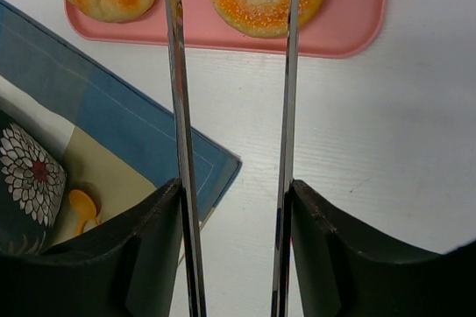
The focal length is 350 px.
### State the lateral offset of the pink tray at pixel (343, 30) with respect to the gripper tips. Give it in m. Count right as positive.
0.086

### What depth would a depth sensor at the camera report for the pink tray at pixel (343, 30), in m?
0.278

